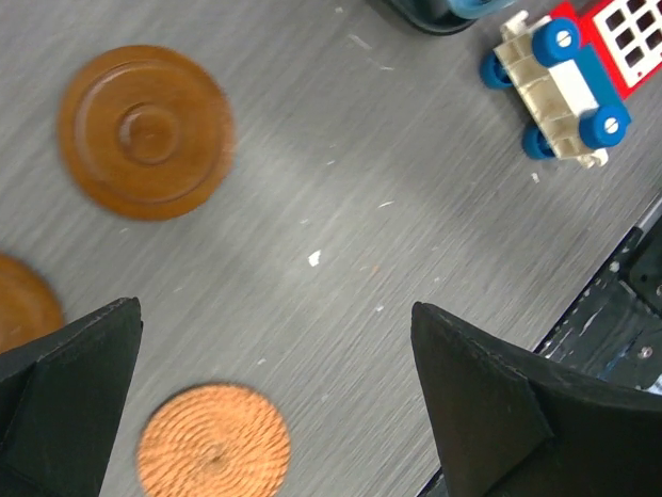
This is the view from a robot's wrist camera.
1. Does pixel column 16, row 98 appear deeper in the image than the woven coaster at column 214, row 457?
No.
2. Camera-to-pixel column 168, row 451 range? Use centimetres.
It's roughly 30.8 cm from the lens.
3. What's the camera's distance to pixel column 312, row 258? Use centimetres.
Somewhere near 33.0 cm.
